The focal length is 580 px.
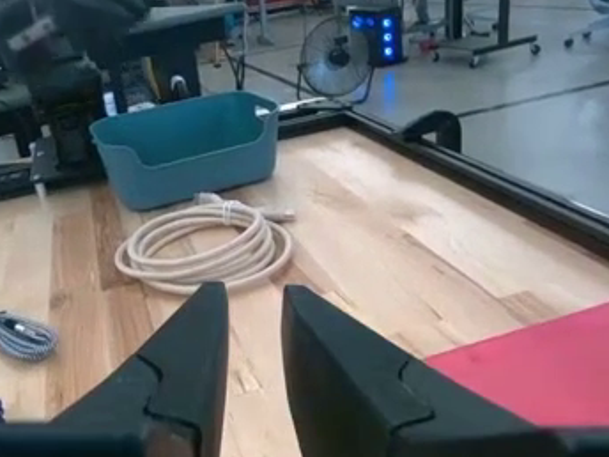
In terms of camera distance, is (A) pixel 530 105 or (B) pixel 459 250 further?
(A) pixel 530 105

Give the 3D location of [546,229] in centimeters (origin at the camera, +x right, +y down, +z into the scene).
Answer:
(18.9, 0.0, 49.9)

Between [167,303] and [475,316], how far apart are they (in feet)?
0.705

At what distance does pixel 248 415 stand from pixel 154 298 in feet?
0.499

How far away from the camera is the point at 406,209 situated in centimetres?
55.1

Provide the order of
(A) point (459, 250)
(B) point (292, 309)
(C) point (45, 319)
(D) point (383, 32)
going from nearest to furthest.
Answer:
(B) point (292, 309) < (C) point (45, 319) < (A) point (459, 250) < (D) point (383, 32)

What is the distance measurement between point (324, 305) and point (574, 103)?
425.8 centimetres

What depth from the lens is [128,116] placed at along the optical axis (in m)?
0.668

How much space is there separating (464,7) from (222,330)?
5894 millimetres

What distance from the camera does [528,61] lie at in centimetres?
495.3

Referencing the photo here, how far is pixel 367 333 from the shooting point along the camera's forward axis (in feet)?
0.283

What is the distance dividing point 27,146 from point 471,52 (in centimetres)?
471.2

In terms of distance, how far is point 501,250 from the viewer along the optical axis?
0.472 meters

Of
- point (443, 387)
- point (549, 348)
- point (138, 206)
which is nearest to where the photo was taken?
point (443, 387)

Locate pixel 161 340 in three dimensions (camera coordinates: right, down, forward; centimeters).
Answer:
(-2.0, 1.6, 7.7)

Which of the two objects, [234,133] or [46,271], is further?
[234,133]

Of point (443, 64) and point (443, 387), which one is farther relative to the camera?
point (443, 64)

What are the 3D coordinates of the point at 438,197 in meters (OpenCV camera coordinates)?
(0.122, -0.029, 0.570)

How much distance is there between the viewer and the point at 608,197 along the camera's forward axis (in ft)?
8.885

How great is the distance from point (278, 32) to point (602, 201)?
3.292m

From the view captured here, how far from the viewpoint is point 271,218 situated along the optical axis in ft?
1.810

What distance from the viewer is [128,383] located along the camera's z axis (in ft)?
0.212

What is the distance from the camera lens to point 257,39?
5138 mm
